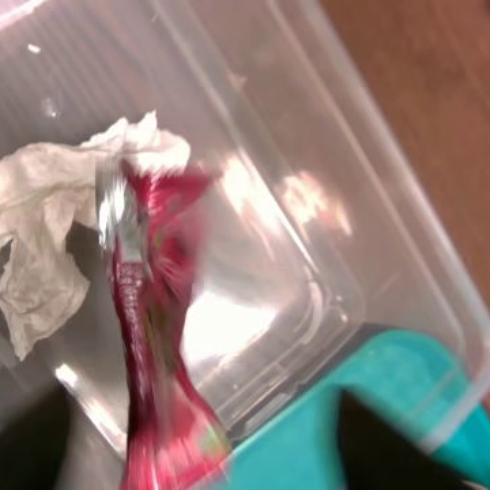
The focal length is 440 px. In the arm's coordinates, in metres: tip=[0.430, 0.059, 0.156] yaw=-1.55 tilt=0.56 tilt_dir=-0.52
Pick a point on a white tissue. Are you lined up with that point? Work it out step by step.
White tissue: at (30, 195)
Spot straight below the gripper: (115, 308)
Error right in the image ≈ -0.044 m
Error up in the image ≈ 0.059 m
Image right, in the arm's axes = (cos(yaw), sin(yaw)) = (cos(-1.55), sin(-1.55)) = (0.021, -1.000)
Image up, in the arm's axes = (-sin(yaw), cos(yaw)) = (1.000, 0.021)
Move = error right · image right + error up · image up = -0.044 · (0.021, -1.000) + 0.059 · (1.000, 0.021) = (0.058, 0.045) m
Target = tip + move = (0.430, 0.059) + (0.058, 0.045) = (0.488, 0.104) m
Length of the move = √(0.058² + 0.045²) = 0.073 m
Lined up (within 0.02 m)? 0.073 ≥ 0.02, so no
